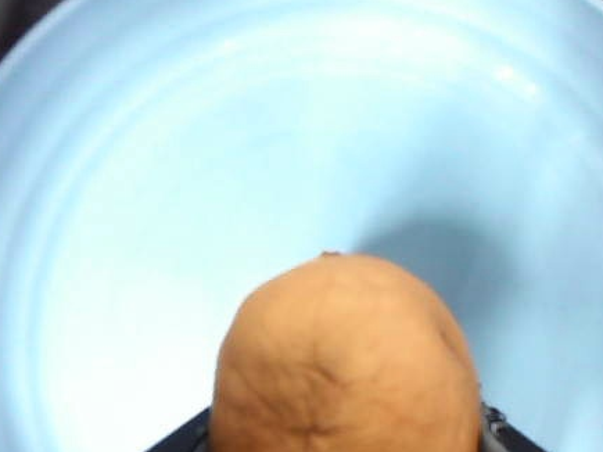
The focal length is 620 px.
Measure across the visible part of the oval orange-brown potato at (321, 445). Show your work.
Actual size ≈ 4.6 cm
Edge pixels: (210, 445), (478, 445)
Size in the image = 478 − 210 = 268 px
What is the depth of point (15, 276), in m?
0.165
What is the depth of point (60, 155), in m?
0.159
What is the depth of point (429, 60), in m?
0.148
